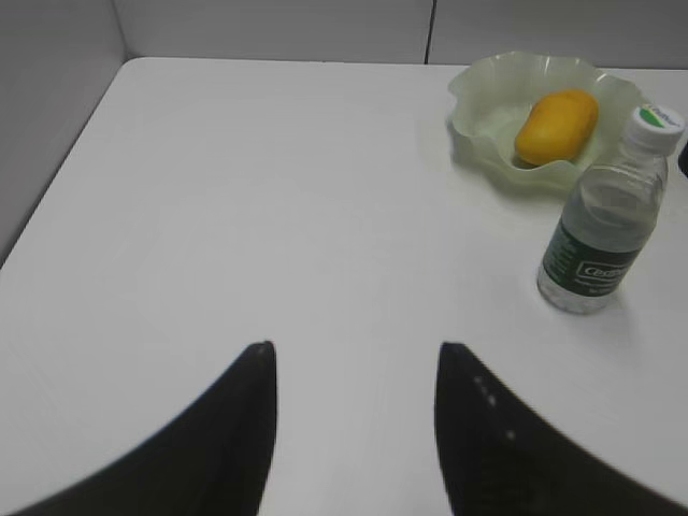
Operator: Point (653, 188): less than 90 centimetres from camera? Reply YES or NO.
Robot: YES
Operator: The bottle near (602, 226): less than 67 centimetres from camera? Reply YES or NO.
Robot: YES
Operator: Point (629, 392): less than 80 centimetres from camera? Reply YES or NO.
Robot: YES
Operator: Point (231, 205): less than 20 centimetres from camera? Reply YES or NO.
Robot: NO
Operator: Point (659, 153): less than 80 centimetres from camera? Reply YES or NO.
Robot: YES
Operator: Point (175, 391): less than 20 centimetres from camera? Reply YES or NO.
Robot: NO
